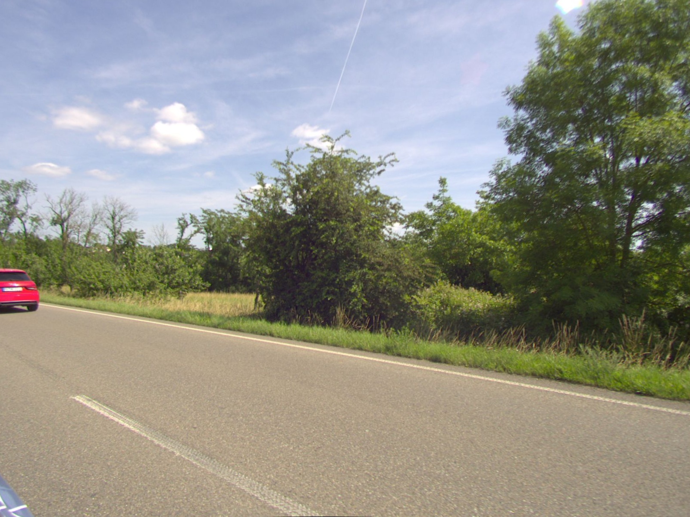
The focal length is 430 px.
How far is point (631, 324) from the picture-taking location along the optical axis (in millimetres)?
12179

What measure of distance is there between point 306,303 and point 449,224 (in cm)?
1376

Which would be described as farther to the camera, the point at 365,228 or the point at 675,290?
the point at 675,290

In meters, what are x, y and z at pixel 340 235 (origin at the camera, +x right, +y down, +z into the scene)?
(-0.14, -0.62, 11.78)

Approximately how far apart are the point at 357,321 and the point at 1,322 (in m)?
10.1

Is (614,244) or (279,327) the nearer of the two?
(279,327)

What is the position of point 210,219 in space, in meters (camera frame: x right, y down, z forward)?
(-24.48, -6.95, 76.98)

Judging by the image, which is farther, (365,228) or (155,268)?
(155,268)

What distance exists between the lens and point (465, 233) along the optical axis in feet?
77.7

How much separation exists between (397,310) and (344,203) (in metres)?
3.45

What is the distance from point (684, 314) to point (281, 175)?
12.1 meters

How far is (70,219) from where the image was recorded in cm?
7414

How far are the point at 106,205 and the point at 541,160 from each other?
8017cm

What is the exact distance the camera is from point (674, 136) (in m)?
10.3

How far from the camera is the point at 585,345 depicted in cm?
1224

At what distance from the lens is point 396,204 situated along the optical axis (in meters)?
12.7

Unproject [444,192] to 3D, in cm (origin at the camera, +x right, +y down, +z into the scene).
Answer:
(608, -394, 2672)

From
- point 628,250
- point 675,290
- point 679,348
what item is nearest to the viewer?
point 679,348

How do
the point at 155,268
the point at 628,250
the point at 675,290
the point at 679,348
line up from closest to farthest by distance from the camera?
the point at 679,348, the point at 628,250, the point at 675,290, the point at 155,268

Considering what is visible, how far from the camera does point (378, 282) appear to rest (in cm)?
1218

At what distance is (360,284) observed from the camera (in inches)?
465

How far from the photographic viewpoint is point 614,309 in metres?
11.2

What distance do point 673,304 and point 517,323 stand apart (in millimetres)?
4451
